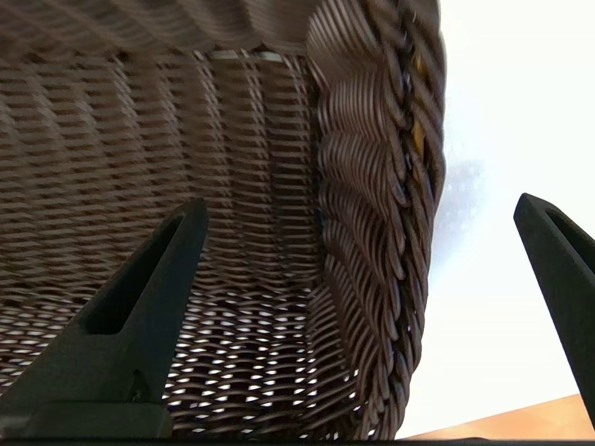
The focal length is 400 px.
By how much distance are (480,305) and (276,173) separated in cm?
17.5

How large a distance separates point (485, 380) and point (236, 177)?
0.233 metres

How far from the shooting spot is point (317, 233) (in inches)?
8.34

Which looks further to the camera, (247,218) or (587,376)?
(247,218)

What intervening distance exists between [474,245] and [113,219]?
0.717 feet

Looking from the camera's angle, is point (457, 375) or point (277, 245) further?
point (457, 375)

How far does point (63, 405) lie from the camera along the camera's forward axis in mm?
63

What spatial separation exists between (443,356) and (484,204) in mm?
116

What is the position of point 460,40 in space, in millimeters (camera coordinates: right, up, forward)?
(90, 101, 216)

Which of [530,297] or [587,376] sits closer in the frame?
[587,376]

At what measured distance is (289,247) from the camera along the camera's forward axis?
21.8 centimetres

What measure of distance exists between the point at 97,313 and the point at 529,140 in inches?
9.60

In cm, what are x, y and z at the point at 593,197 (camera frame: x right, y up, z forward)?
(18.9, 1.6, 24.2)

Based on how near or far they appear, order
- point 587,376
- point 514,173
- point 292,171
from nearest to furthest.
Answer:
point 587,376 < point 292,171 < point 514,173

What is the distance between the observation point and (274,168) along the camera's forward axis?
0.203 meters

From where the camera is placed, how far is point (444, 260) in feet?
0.860

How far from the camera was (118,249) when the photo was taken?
0.732 feet

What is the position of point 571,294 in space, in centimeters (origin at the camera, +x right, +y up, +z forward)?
(6.6, -1.7, 9.2)

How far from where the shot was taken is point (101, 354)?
0.241 ft

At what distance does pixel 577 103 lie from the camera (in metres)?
0.223

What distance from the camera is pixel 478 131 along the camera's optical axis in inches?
9.14

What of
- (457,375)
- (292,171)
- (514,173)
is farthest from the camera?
(457,375)

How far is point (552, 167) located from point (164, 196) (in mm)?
229
